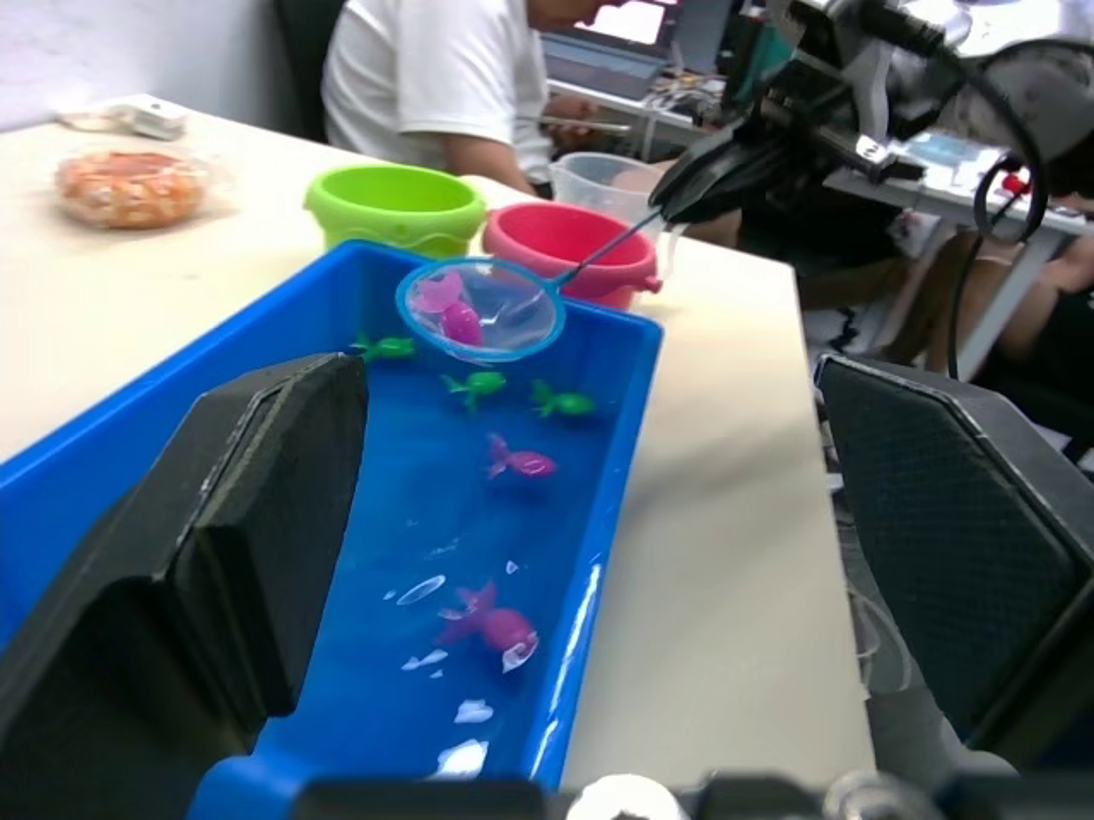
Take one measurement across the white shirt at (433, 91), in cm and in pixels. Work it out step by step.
Physical span ≈ 35.6 cm
Endpoints: (325, 91), (546, 91)
Span in pixels = 546 − 325 = 221 px
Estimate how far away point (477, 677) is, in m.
0.248
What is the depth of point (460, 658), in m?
0.252
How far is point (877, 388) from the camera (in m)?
0.084
